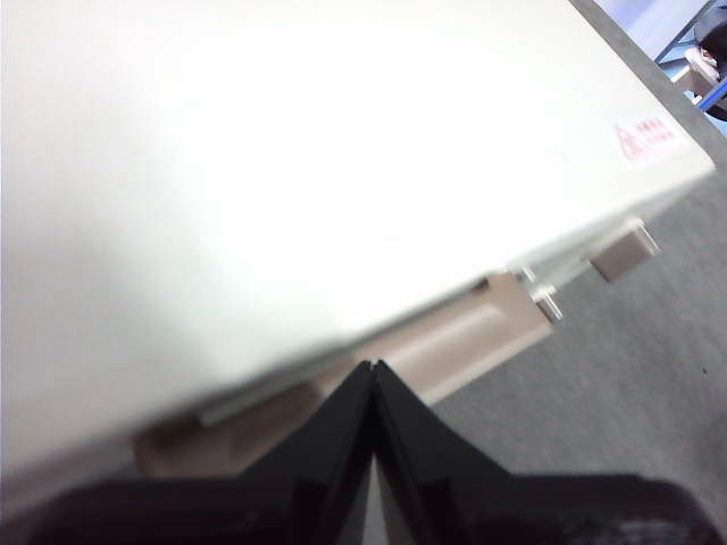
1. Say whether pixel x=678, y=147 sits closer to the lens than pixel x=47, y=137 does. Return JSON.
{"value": false}
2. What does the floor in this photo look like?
The floor is plain and dark grey.
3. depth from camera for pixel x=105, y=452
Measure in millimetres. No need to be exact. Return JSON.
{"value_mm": 133}
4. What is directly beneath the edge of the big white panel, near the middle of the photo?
A long beige or brownish bar-like part is beneath the panel's edge.
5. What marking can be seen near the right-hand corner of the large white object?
There is a reddish-pink label with a triangle symbol and some blurry characters.
